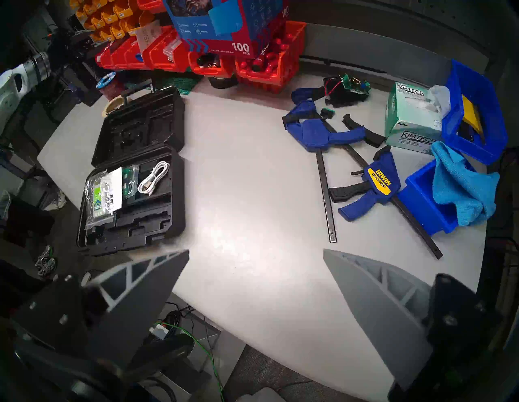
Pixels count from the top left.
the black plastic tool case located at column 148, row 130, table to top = 2 inches
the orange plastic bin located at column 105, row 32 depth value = 23 inches
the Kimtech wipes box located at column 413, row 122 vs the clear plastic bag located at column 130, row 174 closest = the Kimtech wipes box
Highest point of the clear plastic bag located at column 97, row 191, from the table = 2 inches
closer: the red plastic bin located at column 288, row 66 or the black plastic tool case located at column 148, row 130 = the red plastic bin
